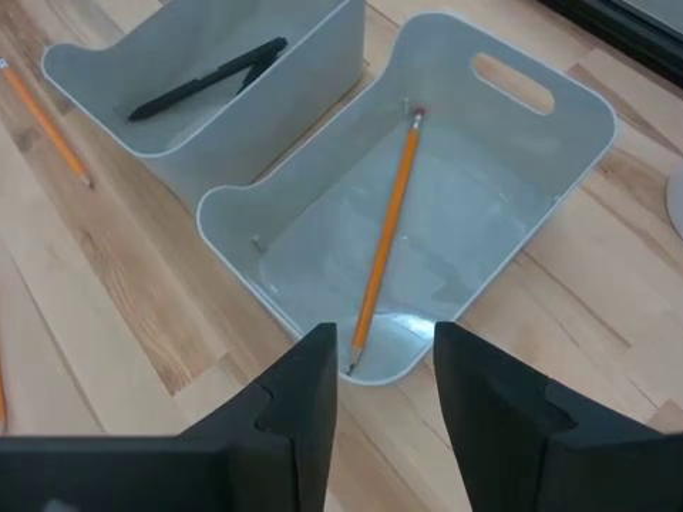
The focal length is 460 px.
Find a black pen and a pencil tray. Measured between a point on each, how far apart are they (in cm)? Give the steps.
Black pen: pixel (265, 51), depth ~ 36.7 cm
Pencil tray: pixel (208, 142), depth ~ 27.1 cm
Offset in the image plane ~ 9.9 cm
Depth offset = 36.7 - 27.1 = 9.6 cm
Straight-line distance = sqrt(offset in the image plane**2 + depth offset**2) = sqrt(9.9**2 + 9.6**2) = 13.8 cm
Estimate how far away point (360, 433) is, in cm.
26.4
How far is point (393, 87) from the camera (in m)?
0.303
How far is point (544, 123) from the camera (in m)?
0.272
